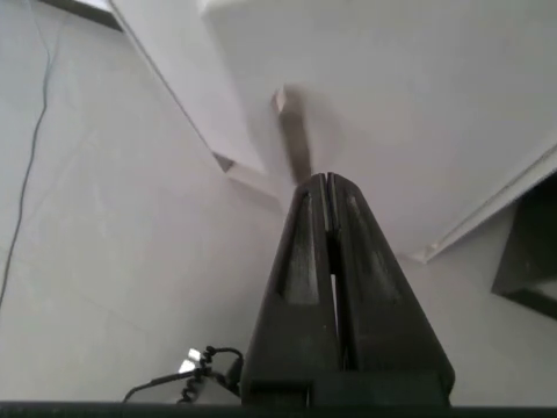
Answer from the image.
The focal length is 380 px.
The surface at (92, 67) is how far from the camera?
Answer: approximately 134.5 cm
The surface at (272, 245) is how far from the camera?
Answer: approximately 104.7 cm
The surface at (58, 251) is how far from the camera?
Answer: approximately 116.7 cm
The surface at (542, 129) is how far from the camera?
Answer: approximately 31.2 cm
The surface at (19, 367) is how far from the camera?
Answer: approximately 107.5 cm
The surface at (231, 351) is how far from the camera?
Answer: approximately 98.0 cm
